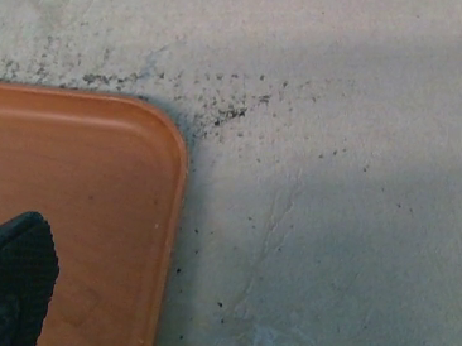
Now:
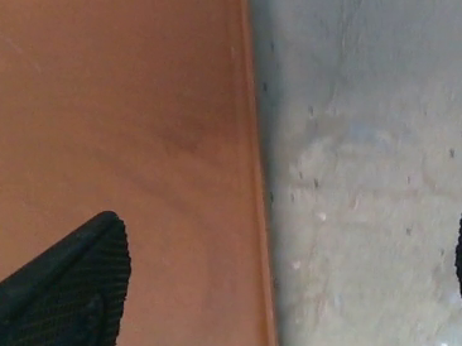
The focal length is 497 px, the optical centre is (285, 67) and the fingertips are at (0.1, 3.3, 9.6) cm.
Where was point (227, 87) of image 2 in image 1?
[139, 261]
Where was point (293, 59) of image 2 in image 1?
[214, 248]
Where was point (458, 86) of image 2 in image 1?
[374, 307]
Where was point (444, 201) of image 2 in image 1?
out of view
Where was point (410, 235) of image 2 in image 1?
out of view
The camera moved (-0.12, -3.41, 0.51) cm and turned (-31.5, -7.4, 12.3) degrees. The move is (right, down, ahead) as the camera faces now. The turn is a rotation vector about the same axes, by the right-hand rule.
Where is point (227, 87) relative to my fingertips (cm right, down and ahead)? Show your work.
Same point in image 1: (139, 261)
Lens distortion: small
With the camera's turn undone = (139, 261) rotated by (31.5, 7.4, -12.3) degrees = (227, -4)
Disparity in y = -4 - 87 = -91 px
Pixels from centre = -4 - 67 = -71 px
Depth = (focal length · move down - pixels from centre · move ahead) / disparity = (497 · (-3.41) - (-71) · 0.51) / (-91) = (-1694.77 - (-36.21)) / (-91) = -1658.56 / (-91) = 18.2 cm
Right of the camera = (x - centre x) · depth / focal length = (227 - 285) · 18.2 / 497 = -2.1 cm
Down from the camera = (y - centre y) · depth / focal length = (87 - 67) · 18.2 / 497 = 0.7 cm
From the fingertips = (right, down, depth) - fingertips = (-2.1, 0.7, 18.2) - (0.1, 3.3, 9.6) = (-2.2, -2.6, 8.6) cm
Would closing now pinch that exact spot? no
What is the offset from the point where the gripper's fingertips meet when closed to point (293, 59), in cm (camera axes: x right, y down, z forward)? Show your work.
Same point in image 1: (214, 248)
Lens distortion: small
With the camera's turn undone = (214, 248) rotated by (31.5, 7.4, -12.3) degrees = (291, -29)
Disparity in y = -29 - 59 = -88 px
Pixels from centre = -29 - 67 = -96 px
Depth = (focal length · move down - pixels from centre · move ahead) / disparity = (497 · (-3.41) - (-96) · 0.51) / (-88) = (-1694.77 - (-48.96)) / (-88) = -1645.81 / (-88) = 18.7 cm
Right of the camera = (x - centre x) · depth / focal length = (293 - 285) · 18.7 / 497 = 0.3 cm
Down from the camera = (y - centre y) · depth / focal length = (59 - 67) · 18.7 / 497 = -0.3 cm
From the fingertips = (right, down, depth) - fingertips = (0.3, -0.3, 18.7) - (0.1, 3.3, 9.6) = (0.2, -3.6, 9.1) cm
Would closing now pinch that exact spot? no
